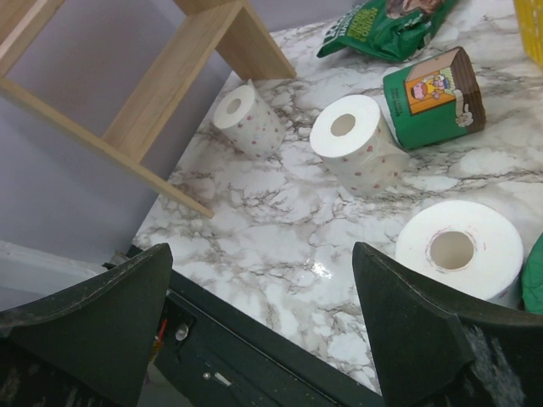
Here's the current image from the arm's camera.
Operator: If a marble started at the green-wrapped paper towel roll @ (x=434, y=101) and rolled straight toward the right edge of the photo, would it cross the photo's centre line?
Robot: No
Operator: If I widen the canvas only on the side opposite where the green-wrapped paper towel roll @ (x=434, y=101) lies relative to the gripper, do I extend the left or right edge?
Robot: Left
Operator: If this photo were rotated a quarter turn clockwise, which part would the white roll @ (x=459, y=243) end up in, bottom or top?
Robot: Bottom
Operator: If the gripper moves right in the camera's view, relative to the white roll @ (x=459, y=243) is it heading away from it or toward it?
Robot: Toward it
